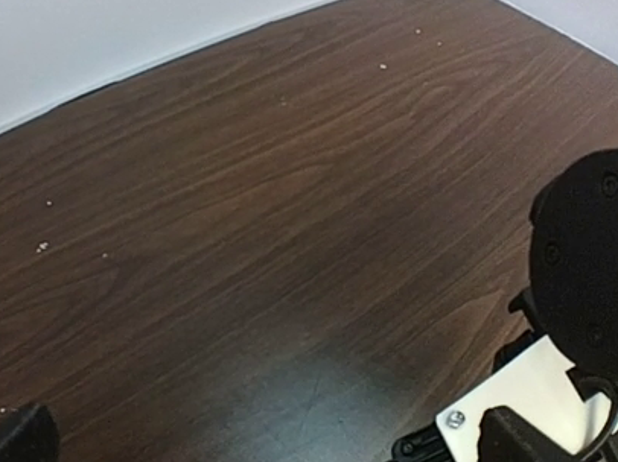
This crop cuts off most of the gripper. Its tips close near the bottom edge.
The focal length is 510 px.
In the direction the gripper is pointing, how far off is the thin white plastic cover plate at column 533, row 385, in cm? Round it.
About 6 centimetres.
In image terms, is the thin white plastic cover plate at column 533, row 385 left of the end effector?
No.
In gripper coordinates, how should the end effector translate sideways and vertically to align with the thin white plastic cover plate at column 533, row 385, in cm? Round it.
Right: 10 centimetres, down: 6 centimetres.
